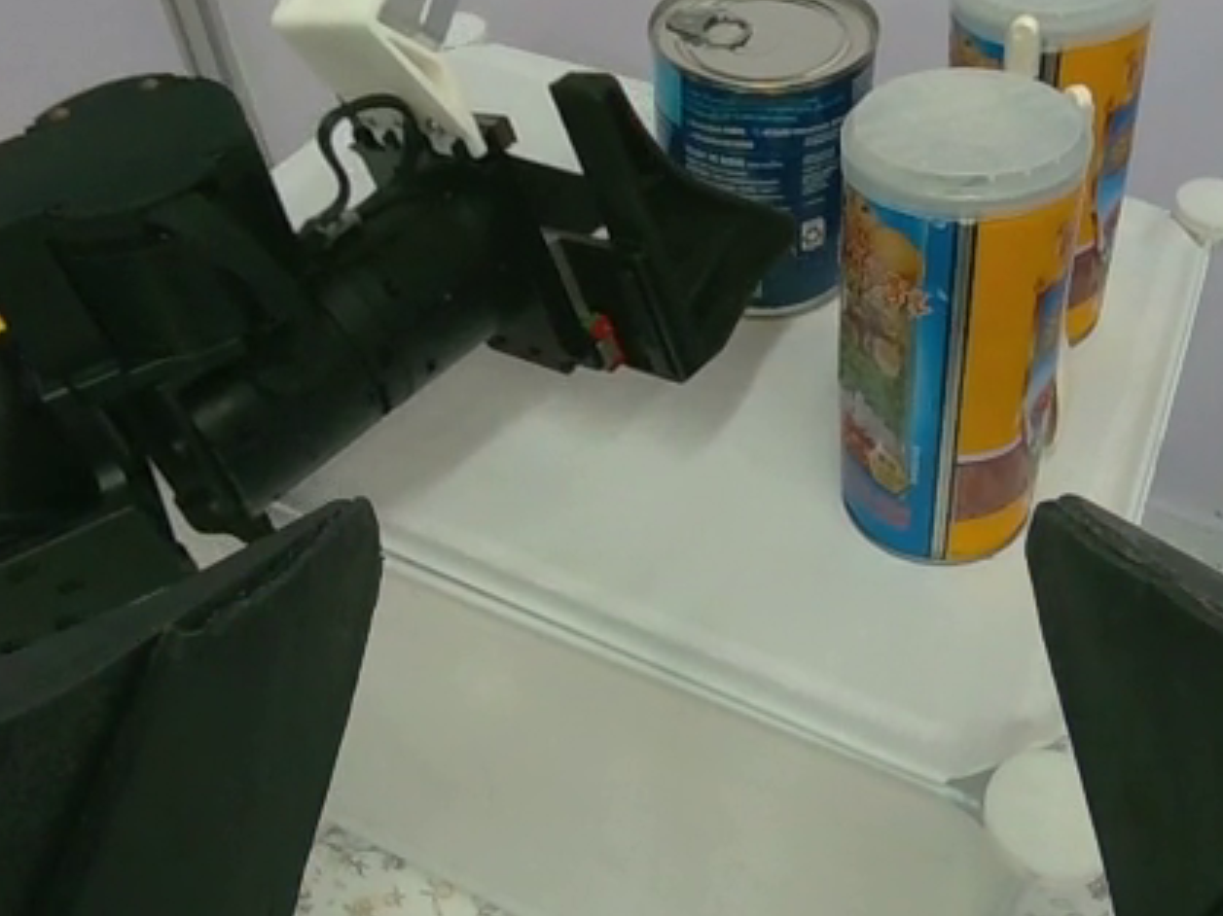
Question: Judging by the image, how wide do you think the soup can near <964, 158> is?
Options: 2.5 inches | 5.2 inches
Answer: 2.5 inches

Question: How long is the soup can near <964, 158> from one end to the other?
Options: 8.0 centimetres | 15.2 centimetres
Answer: 15.2 centimetres

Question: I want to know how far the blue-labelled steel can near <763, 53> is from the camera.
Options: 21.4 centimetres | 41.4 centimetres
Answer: 41.4 centimetres

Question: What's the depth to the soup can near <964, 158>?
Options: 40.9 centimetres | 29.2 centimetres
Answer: 29.2 centimetres

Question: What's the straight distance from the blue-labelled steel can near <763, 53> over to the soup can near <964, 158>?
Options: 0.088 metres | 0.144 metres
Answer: 0.144 metres

